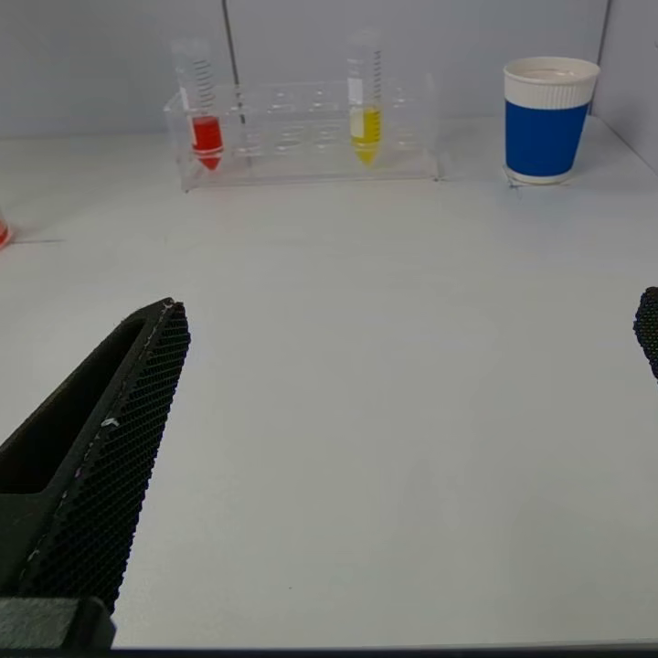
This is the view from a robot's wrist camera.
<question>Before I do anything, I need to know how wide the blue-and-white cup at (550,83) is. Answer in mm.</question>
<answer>63 mm</answer>
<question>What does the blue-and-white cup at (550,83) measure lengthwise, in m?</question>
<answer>0.110 m</answer>
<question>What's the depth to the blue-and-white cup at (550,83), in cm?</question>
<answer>46.3 cm</answer>
